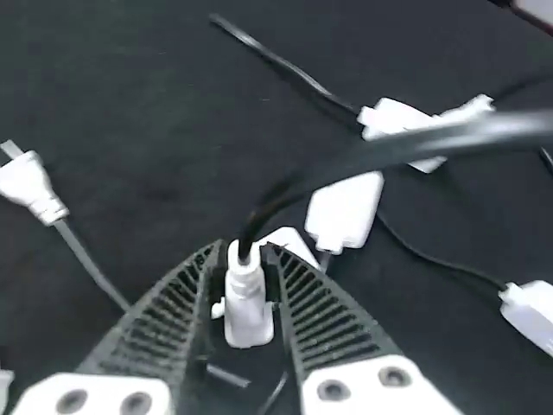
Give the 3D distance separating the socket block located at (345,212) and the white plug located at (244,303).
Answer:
10.6 cm.
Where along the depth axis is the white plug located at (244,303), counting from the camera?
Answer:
11.9 cm.
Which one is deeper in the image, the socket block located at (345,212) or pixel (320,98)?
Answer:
Pixel (320,98).
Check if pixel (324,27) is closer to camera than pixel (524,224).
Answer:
No.
